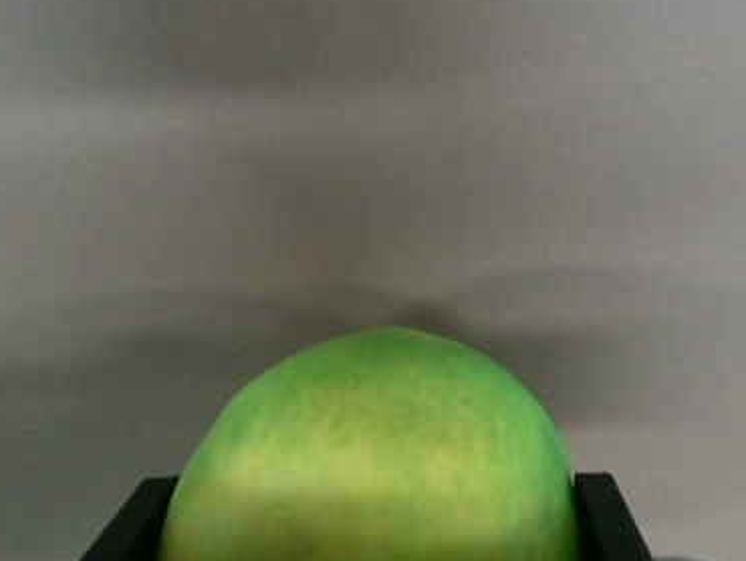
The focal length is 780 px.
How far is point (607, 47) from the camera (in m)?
0.162
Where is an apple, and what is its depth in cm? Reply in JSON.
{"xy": [369, 535], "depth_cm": 12.2}
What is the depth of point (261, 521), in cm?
12.4
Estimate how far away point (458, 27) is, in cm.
16.0
